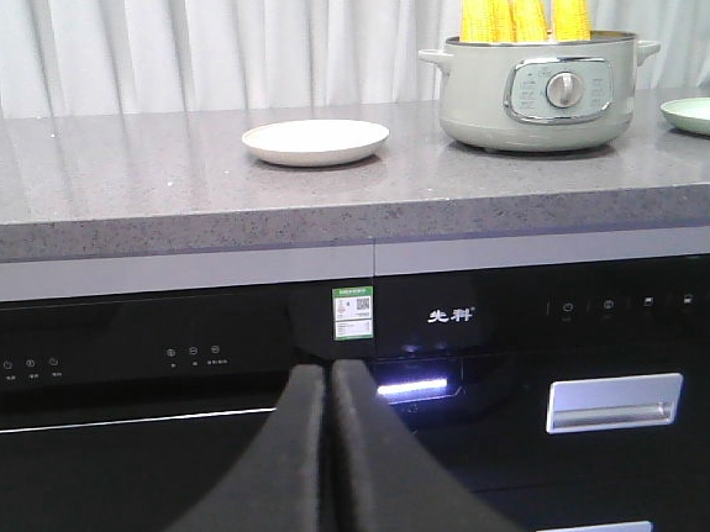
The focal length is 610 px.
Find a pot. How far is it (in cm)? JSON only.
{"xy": [525, 96], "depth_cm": 70.8}
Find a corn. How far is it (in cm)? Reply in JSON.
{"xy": [568, 1], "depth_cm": 81.6}
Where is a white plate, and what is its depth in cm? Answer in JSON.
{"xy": [700, 121], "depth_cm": 80.0}
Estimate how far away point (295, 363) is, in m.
0.698
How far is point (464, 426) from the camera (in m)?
0.748
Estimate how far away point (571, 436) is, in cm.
76.6
